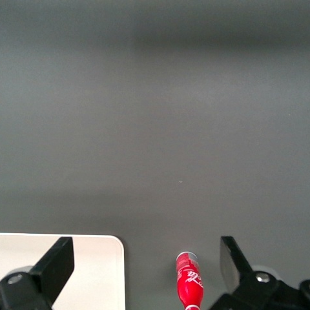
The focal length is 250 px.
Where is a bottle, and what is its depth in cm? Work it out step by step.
Location: (188, 279)
Opposite edges: (177, 281), (201, 280)
Apparent size = sqrt((201 - 177)^2 + (281 - 280)^2) = 24 px
Physical size: about 4.9 cm
Depth = focal length * physical size / apparent size = 250 * 4.9 / 24 = 51.0 cm
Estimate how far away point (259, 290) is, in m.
0.09
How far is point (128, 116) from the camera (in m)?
0.56
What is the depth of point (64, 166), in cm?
57.8
